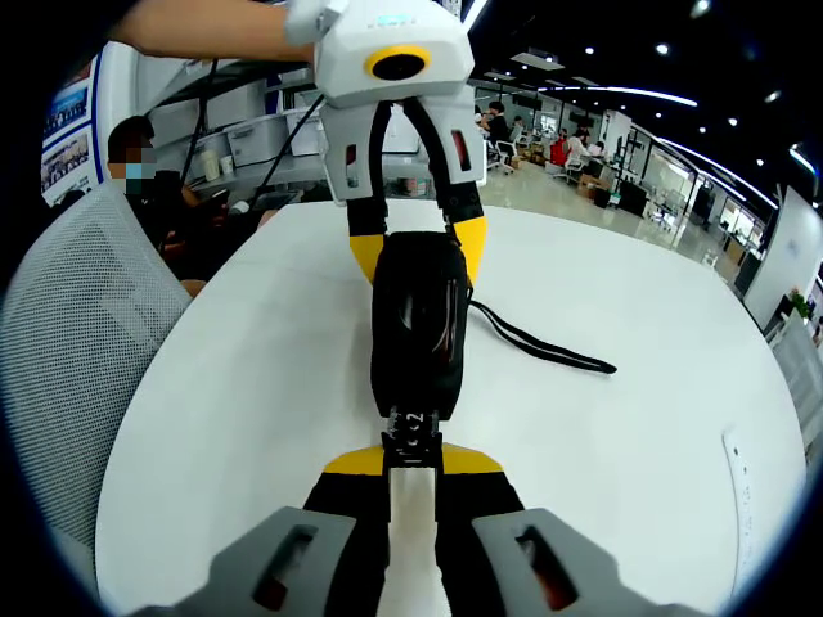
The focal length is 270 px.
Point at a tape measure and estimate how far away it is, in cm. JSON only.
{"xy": [417, 323], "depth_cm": 11.2}
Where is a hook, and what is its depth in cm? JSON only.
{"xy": [412, 436], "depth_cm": 10.8}
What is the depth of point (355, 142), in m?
0.127
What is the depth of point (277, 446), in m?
0.134
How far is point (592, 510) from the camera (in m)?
0.106
